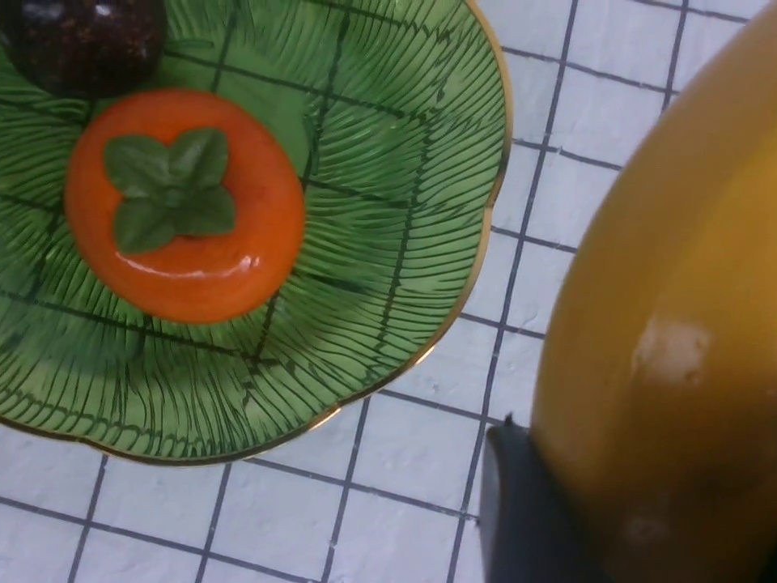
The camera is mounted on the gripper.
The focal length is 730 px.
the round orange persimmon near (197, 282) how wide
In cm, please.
Roughly 8.9 cm.
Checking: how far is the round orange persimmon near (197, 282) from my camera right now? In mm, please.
Estimated at 259 mm.
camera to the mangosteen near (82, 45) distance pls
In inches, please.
10.7 in.
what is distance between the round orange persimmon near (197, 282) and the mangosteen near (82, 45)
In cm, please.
The distance is about 10.0 cm.
